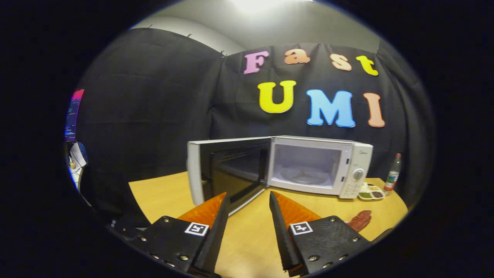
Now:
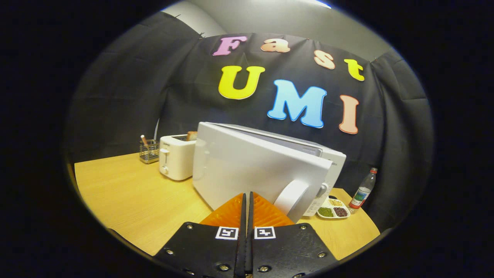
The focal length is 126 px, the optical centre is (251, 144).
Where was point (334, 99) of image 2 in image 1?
[359, 98]
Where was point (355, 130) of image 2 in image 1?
[382, 123]
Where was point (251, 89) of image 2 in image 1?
[289, 102]
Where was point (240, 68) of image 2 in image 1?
[274, 84]
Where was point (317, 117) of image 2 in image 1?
[348, 118]
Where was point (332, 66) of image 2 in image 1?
[349, 67]
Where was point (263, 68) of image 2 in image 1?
[294, 82]
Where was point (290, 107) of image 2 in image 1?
[325, 113]
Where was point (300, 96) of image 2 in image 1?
[331, 102]
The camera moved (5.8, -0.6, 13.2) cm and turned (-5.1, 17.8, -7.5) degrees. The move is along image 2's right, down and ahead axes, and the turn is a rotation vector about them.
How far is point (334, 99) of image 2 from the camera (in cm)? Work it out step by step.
Same point in image 1: (359, 98)
Lens distortion: too large to triangulate
Estimated depth ≈ 64.7 cm
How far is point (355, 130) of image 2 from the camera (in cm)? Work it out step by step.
Same point in image 1: (382, 123)
Lens distortion: too large to triangulate
Estimated depth ≈ 62.3 cm
